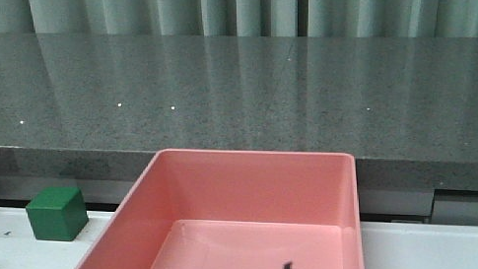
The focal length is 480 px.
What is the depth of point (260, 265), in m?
0.556
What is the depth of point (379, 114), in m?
0.710
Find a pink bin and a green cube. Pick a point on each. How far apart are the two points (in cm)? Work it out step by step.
Pink bin: pixel (211, 222), depth ≈ 63.2 cm
Green cube: pixel (58, 217), depth ≈ 59.2 cm
Difference across the image ≈ 18.0 cm
Depth difference = 63.2 - 59.2 = 4.0 cm
Distance = sqrt(difference across the image^2 + depth difference^2) = sqrt(18.0^2 + 4.0^2) = 18.4 cm
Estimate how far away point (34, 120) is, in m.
0.702
